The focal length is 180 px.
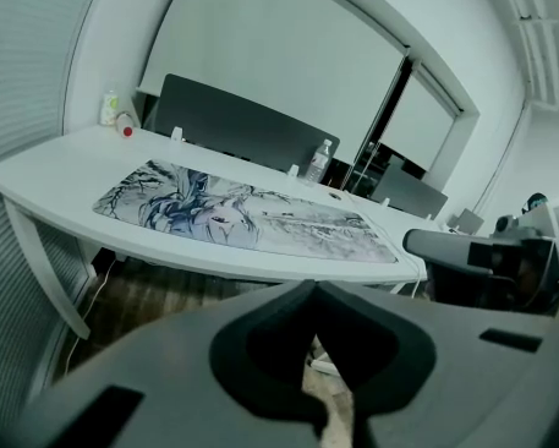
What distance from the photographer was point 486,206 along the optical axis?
4.838ft

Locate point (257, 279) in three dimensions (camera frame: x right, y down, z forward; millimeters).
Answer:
(-43, 106, 359)

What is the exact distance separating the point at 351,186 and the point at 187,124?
3.566 ft

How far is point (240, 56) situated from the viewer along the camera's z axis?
64.9cm

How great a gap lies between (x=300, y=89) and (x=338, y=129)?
0.310 metres

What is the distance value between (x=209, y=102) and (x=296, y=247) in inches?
25.21

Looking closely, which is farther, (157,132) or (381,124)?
(381,124)

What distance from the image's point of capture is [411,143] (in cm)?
109.9

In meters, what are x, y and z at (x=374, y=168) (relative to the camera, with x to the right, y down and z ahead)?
(0.704, -0.406, 1.208)

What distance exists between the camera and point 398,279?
1.565 ft

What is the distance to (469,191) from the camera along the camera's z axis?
4.318ft

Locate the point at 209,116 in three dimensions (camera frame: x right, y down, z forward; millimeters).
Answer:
(-294, -413, 659)

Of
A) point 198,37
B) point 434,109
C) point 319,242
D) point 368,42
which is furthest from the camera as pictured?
point 434,109

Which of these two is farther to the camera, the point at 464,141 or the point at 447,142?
the point at 447,142

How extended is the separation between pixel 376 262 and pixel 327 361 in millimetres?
770

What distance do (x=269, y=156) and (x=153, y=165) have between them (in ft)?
1.526

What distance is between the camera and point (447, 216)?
1.418 m

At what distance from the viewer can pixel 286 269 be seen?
1.203ft

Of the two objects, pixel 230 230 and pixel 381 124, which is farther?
pixel 381 124

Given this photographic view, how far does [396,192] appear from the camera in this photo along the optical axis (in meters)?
1.005

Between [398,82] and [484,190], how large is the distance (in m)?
1.949

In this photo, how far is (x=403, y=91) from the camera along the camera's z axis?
2.807ft

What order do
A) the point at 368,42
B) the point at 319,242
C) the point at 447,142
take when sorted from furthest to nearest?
1. the point at 447,142
2. the point at 368,42
3. the point at 319,242
